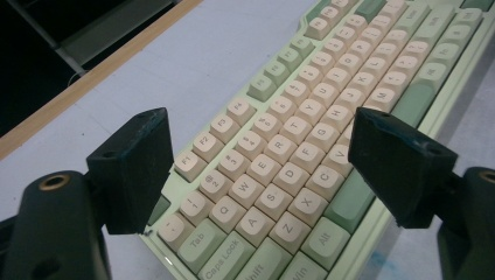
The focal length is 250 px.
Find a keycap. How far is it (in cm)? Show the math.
Position in the image: (280, 169)
Edges: (281, 170), (302, 185)
Span in pixels = √((302 - 281)² + (185 - 170)²) = 26 px
Real span ≈ 1.6 cm
Distance from the camera = focal length × real span / span in pixels = 250 × 1.6 / 26 = 15.4 cm
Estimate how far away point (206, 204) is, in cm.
15.9
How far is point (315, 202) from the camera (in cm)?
14.5
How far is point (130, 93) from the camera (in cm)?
31.6
